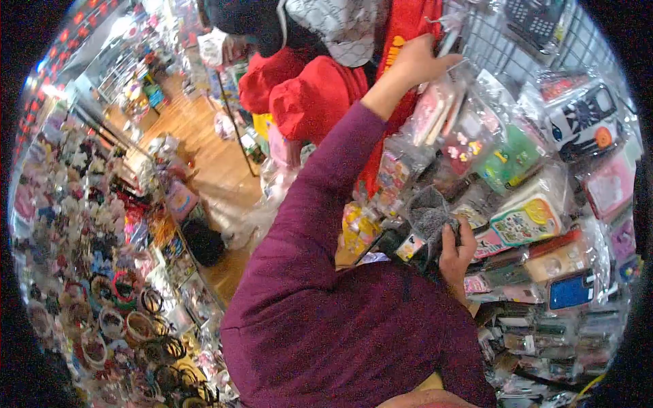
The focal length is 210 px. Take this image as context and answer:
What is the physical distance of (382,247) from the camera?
1068mm

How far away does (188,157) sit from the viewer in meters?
2.168

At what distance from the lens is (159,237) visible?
1295 millimetres

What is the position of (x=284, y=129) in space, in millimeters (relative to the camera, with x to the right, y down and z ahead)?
(-119, -205, 521)

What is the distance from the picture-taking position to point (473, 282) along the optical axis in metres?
0.592

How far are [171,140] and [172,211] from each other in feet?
3.977

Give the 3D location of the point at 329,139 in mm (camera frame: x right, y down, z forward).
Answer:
(0, -94, 282)

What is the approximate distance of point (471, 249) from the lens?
0.900 feet

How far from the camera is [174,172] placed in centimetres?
186.7

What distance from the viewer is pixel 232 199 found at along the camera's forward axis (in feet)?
6.528

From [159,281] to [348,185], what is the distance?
1.773 meters

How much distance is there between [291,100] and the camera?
0.464 meters

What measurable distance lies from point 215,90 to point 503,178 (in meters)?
1.657

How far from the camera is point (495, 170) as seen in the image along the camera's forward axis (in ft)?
0.973

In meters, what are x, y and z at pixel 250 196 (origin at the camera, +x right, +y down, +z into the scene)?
(-0.805, -0.113, 2.018)
